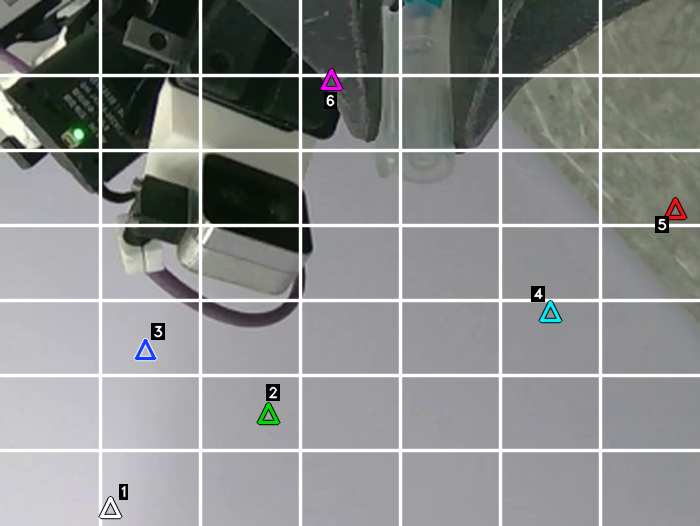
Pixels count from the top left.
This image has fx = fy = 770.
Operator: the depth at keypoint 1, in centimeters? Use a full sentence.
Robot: Looking through the camera, keypoint 1 is about 76.2 cm away.
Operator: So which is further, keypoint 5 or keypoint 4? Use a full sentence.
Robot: Of keypoint 5 and keypoint 4, the more distant from the viewpoint is keypoint 4.
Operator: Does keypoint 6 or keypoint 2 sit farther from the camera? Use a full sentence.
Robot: Comparing keypoint 2 and keypoint 6, the more distant object is keypoint 2.
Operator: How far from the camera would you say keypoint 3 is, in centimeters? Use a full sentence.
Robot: Keypoint 3 appears at a camera distance of 78.2 cm.
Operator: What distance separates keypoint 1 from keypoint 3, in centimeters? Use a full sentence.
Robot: The direct distance between keypoint 1 and keypoint 3 works out to 15.4 cm.
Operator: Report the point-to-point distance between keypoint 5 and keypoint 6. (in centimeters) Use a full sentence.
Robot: The segment joining keypoint 5 and keypoint 6 has a length of 66.7 cm.
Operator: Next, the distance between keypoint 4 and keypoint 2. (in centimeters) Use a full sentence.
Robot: The direct distance between keypoint 4 and keypoint 2 works out to 32.5 cm.
